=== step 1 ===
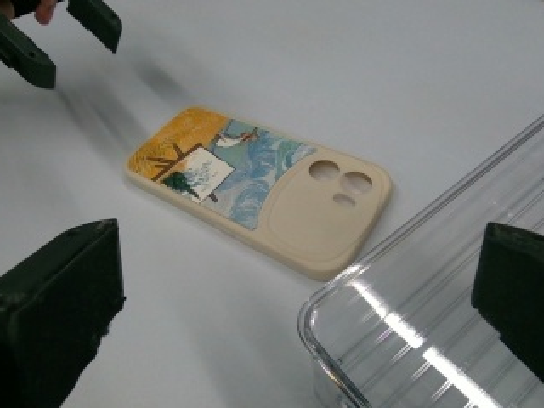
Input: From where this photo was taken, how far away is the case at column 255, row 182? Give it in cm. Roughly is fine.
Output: Estimated at 22 cm.
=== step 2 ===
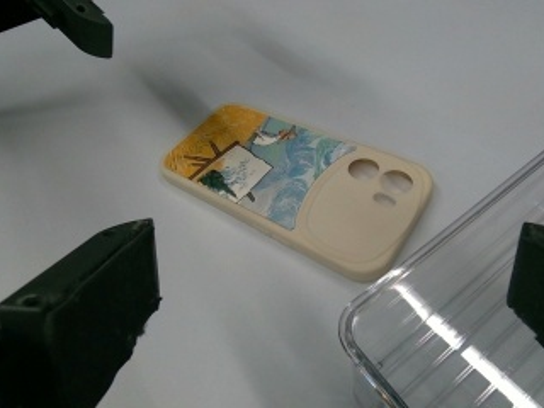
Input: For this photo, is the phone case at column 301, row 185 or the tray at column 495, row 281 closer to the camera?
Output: It looks like the tray is nearer.
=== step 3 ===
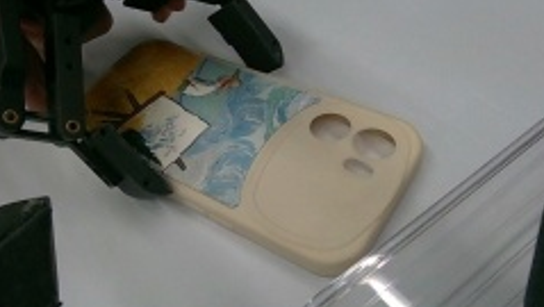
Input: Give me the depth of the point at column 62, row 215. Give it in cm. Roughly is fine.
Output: 22 cm, roughly.
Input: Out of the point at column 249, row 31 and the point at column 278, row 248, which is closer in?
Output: That's the point at column 278, row 248.
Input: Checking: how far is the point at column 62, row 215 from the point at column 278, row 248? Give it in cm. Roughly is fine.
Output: Roughly 11 cm in a straight line.
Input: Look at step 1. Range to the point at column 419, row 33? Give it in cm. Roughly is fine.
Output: Estimated at 33 cm.
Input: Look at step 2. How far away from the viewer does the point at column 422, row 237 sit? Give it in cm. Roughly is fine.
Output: Looks like 20 cm.
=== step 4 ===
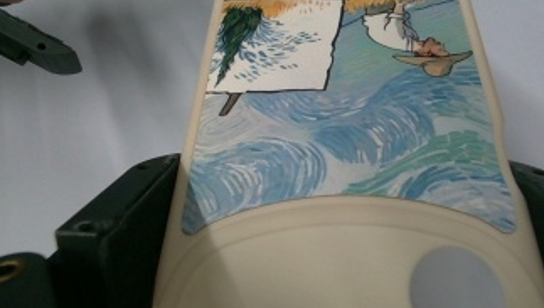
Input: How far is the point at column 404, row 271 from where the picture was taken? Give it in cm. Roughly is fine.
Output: About 6 cm.
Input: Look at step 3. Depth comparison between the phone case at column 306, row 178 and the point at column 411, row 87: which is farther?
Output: Looks like the point at column 411, row 87.
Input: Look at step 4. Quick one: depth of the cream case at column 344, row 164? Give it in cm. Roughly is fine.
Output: Estimated at 8 cm.
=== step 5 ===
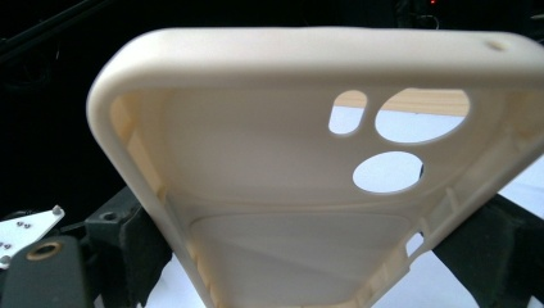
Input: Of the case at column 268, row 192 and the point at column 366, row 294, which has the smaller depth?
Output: The case at column 268, row 192 is closest.
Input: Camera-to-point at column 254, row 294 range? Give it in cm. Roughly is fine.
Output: That's 13 cm.
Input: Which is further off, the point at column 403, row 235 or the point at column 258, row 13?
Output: Probably the point at column 258, row 13.
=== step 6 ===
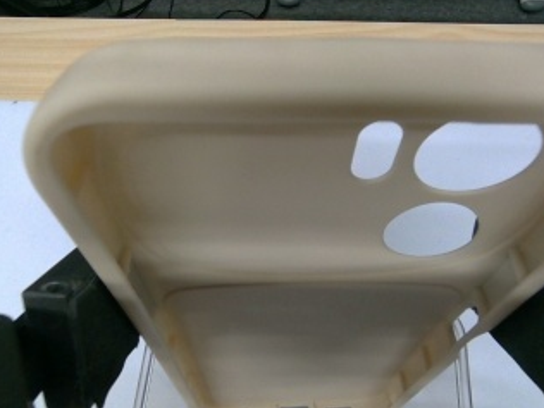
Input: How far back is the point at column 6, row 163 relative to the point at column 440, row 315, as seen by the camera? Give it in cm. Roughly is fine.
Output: The point at column 6, row 163 sits 15 cm further back.
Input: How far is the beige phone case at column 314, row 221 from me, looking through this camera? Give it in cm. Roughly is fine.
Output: It's about 7 cm away.
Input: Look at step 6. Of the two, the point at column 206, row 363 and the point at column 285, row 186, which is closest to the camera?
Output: It's the point at column 285, row 186.
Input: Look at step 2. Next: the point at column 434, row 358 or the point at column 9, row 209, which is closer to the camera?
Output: The point at column 434, row 358 is closest.
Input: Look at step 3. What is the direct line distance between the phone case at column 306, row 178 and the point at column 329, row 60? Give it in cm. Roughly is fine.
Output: It's about 9 cm.
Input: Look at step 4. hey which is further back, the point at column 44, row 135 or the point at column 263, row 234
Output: The point at column 44, row 135 is further.
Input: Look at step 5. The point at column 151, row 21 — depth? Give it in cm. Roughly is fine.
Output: Close to 94 cm.
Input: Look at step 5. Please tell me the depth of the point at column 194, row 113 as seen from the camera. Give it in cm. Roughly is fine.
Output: Roughly 6 cm from the viewpoint.
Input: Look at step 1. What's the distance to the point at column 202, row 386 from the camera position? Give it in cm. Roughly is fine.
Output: Maybe 17 cm.
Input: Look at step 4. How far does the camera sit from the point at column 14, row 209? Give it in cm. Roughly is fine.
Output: Somewhere near 24 cm.
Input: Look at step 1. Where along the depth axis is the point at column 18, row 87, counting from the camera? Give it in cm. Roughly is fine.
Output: 36 cm, roughly.
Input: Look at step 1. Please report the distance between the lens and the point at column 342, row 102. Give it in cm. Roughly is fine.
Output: I'd estimate 28 cm.
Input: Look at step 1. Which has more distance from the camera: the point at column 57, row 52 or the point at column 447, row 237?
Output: I'd go with the point at column 57, row 52.
